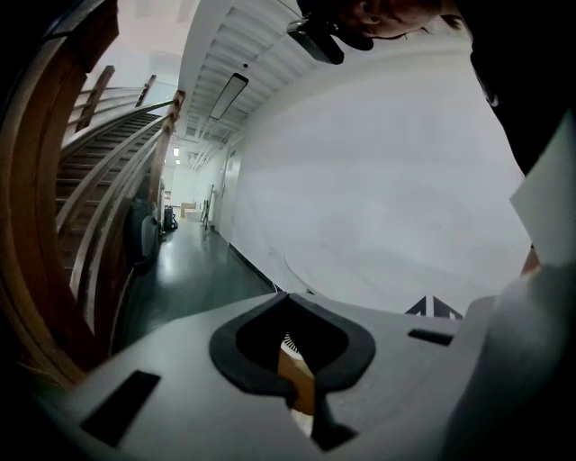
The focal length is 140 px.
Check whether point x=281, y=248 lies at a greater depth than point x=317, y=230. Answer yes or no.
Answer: yes
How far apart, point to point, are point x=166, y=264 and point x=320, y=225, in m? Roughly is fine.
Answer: 1.84 m
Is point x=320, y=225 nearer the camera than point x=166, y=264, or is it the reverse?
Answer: point x=320, y=225
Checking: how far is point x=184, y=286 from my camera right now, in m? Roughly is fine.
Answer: 1.07 m
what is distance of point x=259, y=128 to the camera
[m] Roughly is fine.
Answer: 1.86 m
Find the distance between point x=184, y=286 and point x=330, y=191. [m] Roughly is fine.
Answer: 1.57 m
